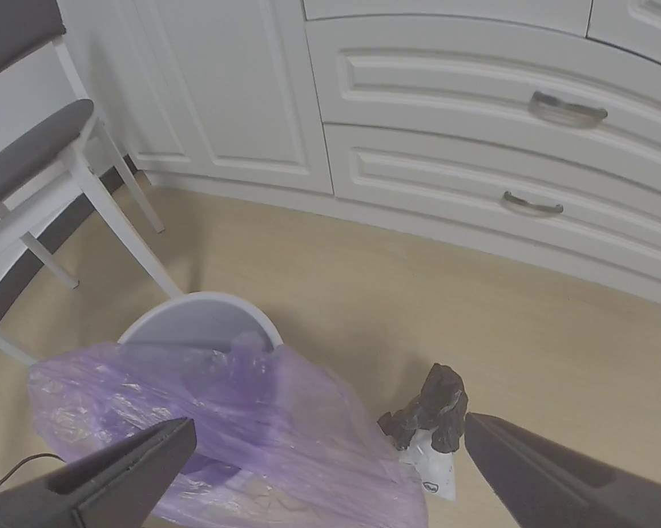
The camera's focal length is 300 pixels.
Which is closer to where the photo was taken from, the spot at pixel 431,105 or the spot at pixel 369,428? the spot at pixel 369,428
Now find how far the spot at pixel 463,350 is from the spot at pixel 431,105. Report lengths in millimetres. 407 mm
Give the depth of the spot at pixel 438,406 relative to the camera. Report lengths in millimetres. 298 mm
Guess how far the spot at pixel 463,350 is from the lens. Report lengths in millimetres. 479 mm
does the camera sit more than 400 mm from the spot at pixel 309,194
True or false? true
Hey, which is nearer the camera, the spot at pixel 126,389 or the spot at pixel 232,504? the spot at pixel 232,504
